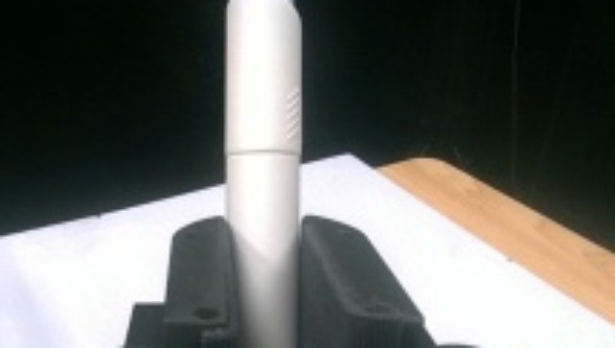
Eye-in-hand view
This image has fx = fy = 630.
Query: What's the z-distance of the spot at x=564, y=53 from the camera? [centimetres] Return JSON.
Result: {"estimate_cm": 159.0}
Query: What's the z-distance of the spot at x=484, y=191 from the camera? [centimetres] Return JSON.
Result: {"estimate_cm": 60.8}
Query: What's the z-distance of the spot at x=27, y=274 from the camera? [centimetres] Return JSON.
Result: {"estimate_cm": 41.0}
Query: What's the z-distance of the spot at x=363, y=90 from the camera? [centimetres] Return JSON.
Result: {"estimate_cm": 129.8}
Query: What's the z-distance of the spot at x=590, y=268 from the camera? [centimetres] Return JSON.
Result: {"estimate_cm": 50.0}
